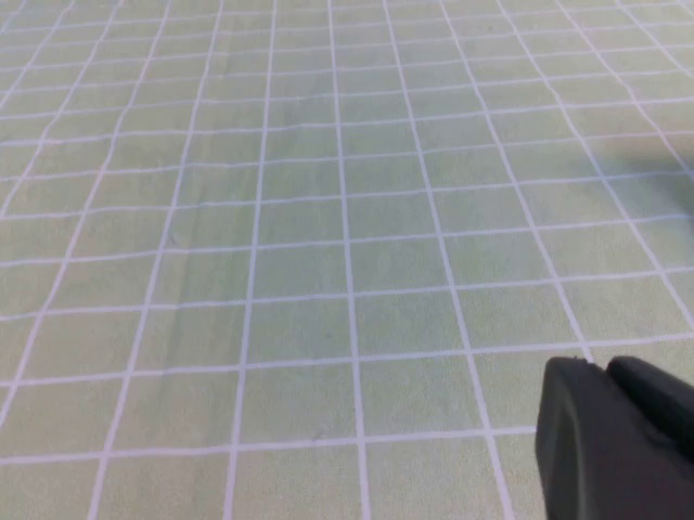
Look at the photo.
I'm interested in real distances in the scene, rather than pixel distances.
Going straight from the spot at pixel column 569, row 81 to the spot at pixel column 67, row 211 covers 32.7 centimeters.
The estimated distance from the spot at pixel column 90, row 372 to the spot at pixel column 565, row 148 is 28.0 centimeters.
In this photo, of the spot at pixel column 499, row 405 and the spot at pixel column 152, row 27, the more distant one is the spot at pixel column 152, row 27.
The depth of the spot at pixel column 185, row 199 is 36.8 centimeters.
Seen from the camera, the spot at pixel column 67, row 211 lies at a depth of 36.6 centimeters.
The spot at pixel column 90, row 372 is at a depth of 27.8 centimeters.
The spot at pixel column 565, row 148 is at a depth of 38.0 centimeters.
